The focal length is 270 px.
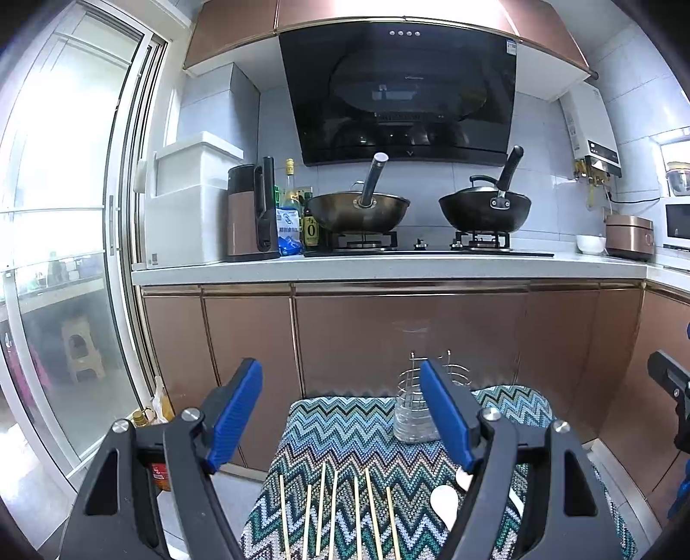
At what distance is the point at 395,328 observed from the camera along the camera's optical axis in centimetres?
57.1

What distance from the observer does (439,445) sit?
414 millimetres

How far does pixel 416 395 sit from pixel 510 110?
42.21 inches

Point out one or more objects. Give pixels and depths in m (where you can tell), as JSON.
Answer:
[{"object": "zigzag-patterned cloth", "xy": [358, 431], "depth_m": 0.485}, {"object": "wire utensil holder", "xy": [409, 409]}, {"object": "glass sliding door", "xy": [64, 259]}]

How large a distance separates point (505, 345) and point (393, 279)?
33.0 centimetres

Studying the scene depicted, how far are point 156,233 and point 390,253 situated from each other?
2.108 feet

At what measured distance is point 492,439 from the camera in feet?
0.197

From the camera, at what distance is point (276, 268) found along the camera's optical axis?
57.2 centimetres

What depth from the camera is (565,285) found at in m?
0.492

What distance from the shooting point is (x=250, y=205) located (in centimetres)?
60.7

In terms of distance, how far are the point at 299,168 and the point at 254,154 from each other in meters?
0.227

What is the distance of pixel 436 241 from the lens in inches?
42.00

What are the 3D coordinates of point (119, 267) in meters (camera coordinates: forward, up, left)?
(0.716, 0.082, 0.814)

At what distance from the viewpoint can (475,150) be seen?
2.922ft

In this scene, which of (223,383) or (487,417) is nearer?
(487,417)

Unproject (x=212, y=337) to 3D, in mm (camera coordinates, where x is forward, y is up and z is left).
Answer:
(641, -126, 345)
